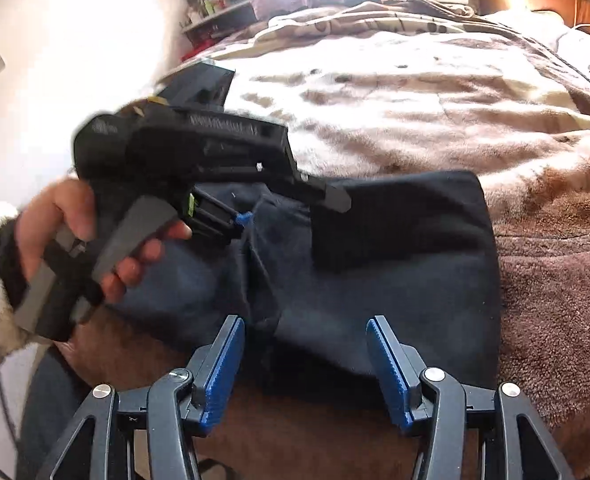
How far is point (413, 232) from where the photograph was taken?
0.567 feet

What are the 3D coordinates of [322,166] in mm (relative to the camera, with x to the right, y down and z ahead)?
(32, -86, 312)

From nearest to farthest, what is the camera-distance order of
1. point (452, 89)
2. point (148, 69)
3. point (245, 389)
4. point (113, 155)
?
point (113, 155) < point (245, 389) < point (452, 89) < point (148, 69)

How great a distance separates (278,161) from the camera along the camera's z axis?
0.451 feet

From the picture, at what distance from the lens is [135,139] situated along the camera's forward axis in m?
0.115

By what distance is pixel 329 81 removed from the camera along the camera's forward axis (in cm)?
44.8

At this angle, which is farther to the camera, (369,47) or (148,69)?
(148,69)

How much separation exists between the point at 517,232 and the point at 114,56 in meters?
1.939

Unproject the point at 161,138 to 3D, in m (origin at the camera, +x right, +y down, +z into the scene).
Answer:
(-0.067, -0.051, 0.118)

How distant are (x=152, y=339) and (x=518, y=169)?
0.421 meters

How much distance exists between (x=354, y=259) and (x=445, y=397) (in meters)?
0.130

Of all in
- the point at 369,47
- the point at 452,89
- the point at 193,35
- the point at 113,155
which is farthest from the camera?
the point at 193,35

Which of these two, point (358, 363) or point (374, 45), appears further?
point (374, 45)

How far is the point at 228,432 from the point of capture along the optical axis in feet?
0.514

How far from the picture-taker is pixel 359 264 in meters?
0.184

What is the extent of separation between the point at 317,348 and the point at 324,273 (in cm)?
5.5

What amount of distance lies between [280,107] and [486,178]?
36.0 centimetres

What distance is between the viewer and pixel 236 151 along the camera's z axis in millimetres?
131

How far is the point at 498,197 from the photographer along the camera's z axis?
0.201 m

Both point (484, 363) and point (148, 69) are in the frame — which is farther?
point (148, 69)

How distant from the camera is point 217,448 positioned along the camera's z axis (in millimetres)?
153

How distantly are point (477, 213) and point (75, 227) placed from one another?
0.255 m

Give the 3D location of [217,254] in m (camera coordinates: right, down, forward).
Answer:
(-0.073, 0.014, 0.252)
